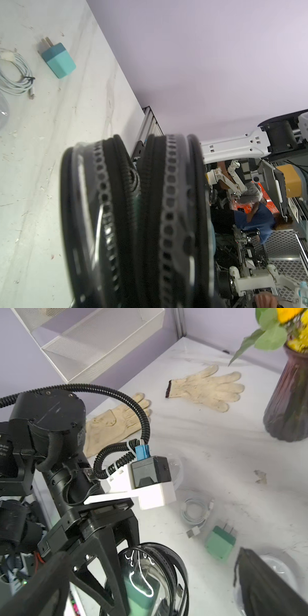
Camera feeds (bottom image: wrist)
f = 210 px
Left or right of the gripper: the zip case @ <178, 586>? For the zip case @ <178, 586>, it's right.
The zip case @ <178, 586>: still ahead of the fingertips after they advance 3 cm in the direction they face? yes
